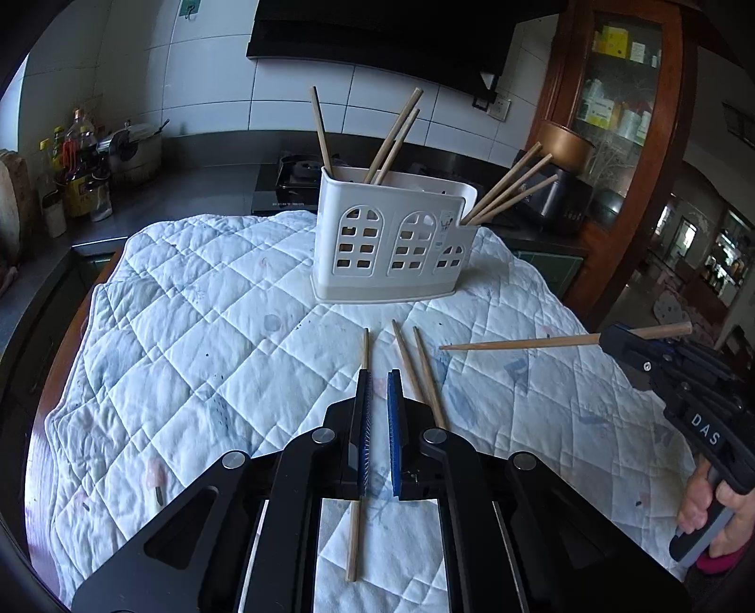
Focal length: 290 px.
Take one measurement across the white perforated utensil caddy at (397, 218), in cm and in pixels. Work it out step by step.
Actual span ≈ 15.6 cm
Edge pixels: (390, 301), (401, 173)
Span in pixels = √((401 - 390)² + (301 - 173)²) = 128 px
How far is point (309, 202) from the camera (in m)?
0.604
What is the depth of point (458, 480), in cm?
6.2
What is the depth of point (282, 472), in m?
0.064
